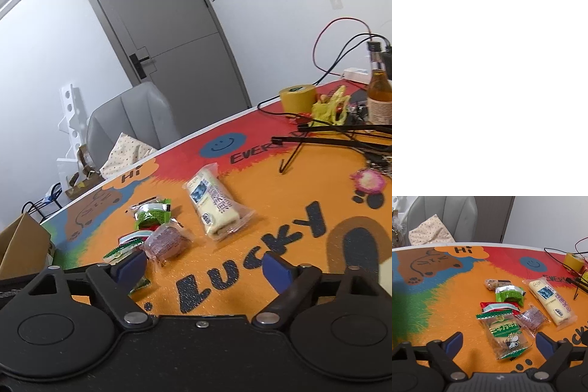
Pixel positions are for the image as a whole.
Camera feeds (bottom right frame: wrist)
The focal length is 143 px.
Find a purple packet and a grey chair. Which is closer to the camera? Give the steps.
Purple packet: at (532, 318), depth ≈ 23.3 cm
Grey chair: at (443, 216), depth ≈ 80.0 cm
Compare the depths: 23.3 < 80.0
Answer: purple packet
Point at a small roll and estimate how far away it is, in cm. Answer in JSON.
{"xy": [495, 284], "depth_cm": 28.7}
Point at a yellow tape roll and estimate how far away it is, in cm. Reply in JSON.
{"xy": [574, 261], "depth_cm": 46.5}
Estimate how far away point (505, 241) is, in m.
1.932
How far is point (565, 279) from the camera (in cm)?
42.2
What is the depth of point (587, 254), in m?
0.750
